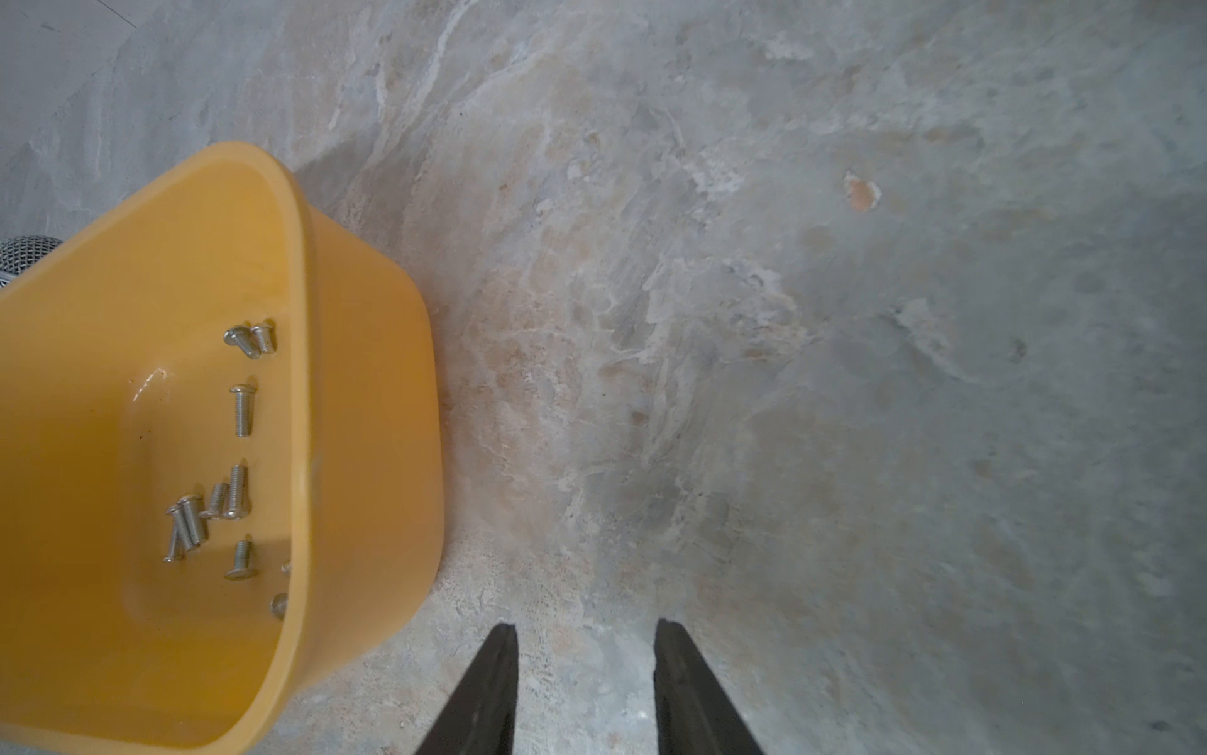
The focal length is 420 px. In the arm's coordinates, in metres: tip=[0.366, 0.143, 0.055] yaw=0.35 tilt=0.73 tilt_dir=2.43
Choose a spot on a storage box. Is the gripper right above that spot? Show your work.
Storage box: pixel (372, 404)
Going straight down, the gripper lands at: (641, 593)
Error right in the image ~ -0.067 m
Error up in the image ~ 0.052 m
Image right, in the arm's axes = (cos(yaw), sin(yaw)) = (cos(0.35), sin(0.35)) = (0.939, 0.343)
Image up, in the arm's axes = (-sin(yaw), cos(yaw)) = (-0.343, 0.939)
Move = error right * image right + error up * image up = -0.067 * (0.939, 0.343) + 0.052 * (-0.343, 0.939) = (-0.081, 0.026) m
Target = tip + move = (0.366, 0.143) + (-0.081, 0.026) = (0.285, 0.169) m
Length of the move = sqrt((-0.081)**2 + 0.026**2) = 0.085 m
Lined up (within 0.02 m)? 0.085 >= 0.02, so no
